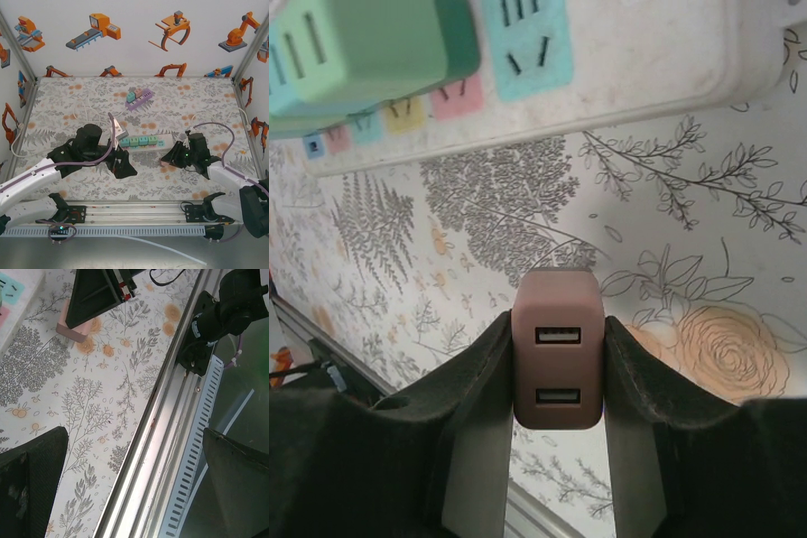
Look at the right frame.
Input: Find the distance between the empty blue socket @ (528, 39) and the green plugs @ (361, 45).
Output: 4.5 cm
Input: Is the strip @ (652, 56) more in the foreground than the empty blue socket @ (528, 39)?
Output: Yes
Input: Can you tell if the spot at (551, 252) is closer to the camera than the spot at (505, 99)?
Output: No
Input: How far back from the lens is the green plugs @ (361, 45)?
Output: 11.7 cm
Input: How far away does the spot at (581, 318) sit from the point where this was shot?
Output: 12.1 cm
Input: Report the depth value at the spot at (318, 285).
Output: 51.0 cm
Input: The spot at (751, 363) and the spot at (377, 349): how much farther off is the second one?
Output: 28.7 cm
Input: Straight-line distance, the spot at (318, 285) to the brownish-pink plug @ (556, 360)?
Output: 46.3 cm
